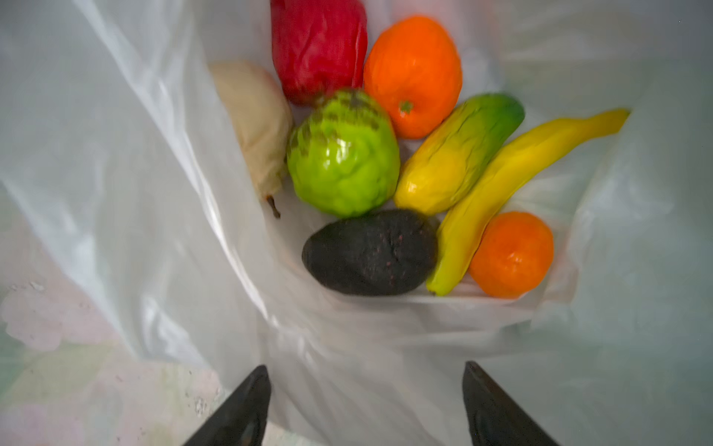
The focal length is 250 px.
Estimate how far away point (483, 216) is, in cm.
16.5
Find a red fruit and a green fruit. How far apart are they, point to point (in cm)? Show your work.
Red fruit: at (320, 41), depth ~ 14.7 cm
Green fruit: at (342, 149), depth ~ 12.9 cm
Offset in the image plane ~ 6.8 cm
Depth offset = 14.7 - 12.9 = 1.8 cm
Total distance = sqrt(offset in the image plane**2 + depth offset**2) = sqrt(6.8**2 + 1.8**2) = 7.0 cm
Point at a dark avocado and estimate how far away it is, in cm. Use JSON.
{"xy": [370, 254], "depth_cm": 14.1}
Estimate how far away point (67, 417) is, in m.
0.163
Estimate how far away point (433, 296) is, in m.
0.173
